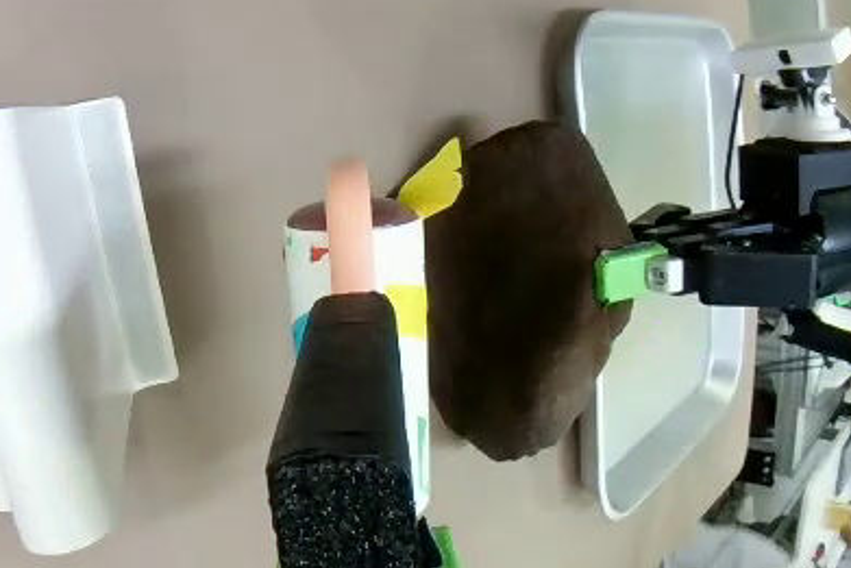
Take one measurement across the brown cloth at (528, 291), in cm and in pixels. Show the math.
True size ≈ 16.0 cm
Opposite edges: (528, 122), (528, 455)
Size in the image = 455 - 122 = 333 px
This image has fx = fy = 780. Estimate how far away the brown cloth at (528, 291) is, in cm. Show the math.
Distance from the camera = focal length · true size / size in the image = 780 · 16.0 / 333 = 37.5 cm
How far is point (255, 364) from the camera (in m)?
0.337
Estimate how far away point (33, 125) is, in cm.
17.5
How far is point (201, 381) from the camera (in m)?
0.319
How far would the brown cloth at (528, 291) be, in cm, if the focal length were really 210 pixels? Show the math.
Distance from the camera = focal length · true size / size in the image = 210 · 16.0 / 333 = 10.1 cm
